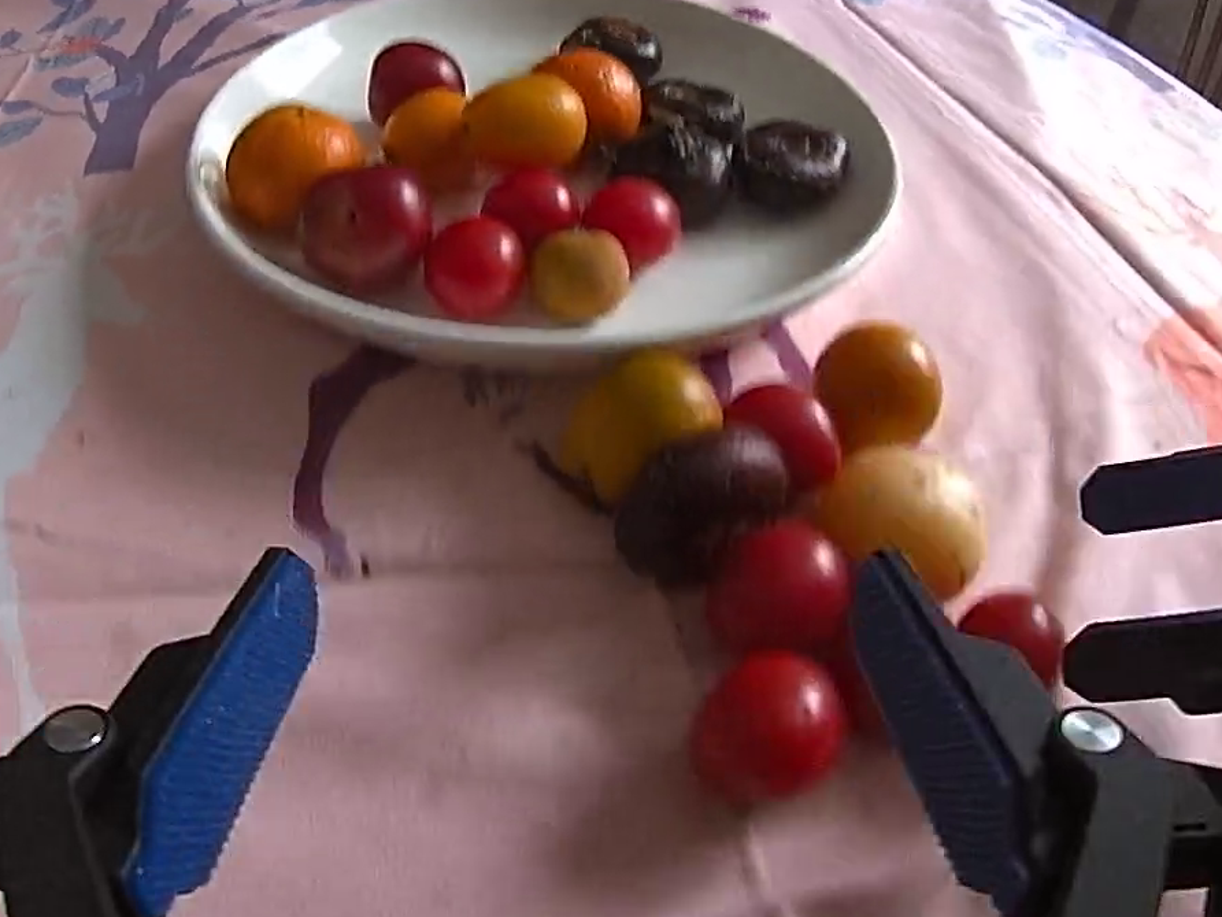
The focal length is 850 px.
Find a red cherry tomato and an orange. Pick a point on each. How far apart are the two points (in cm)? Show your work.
Red cherry tomato: pixel (474, 262), depth ≈ 23.7 cm
Orange: pixel (285, 150), depth ≈ 25.1 cm
Gap across the image ≈ 7.4 cm
Depth gap = 25.1 - 23.7 = 1.4 cm
Distance = √(gap across the image² + depth gap²) = √(7.4² + 1.4²) = 7.5 cm
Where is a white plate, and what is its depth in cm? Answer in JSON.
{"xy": [748, 267], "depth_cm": 27.7}
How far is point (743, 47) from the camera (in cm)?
36.5
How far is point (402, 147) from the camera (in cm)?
27.9
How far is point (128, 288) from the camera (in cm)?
26.1
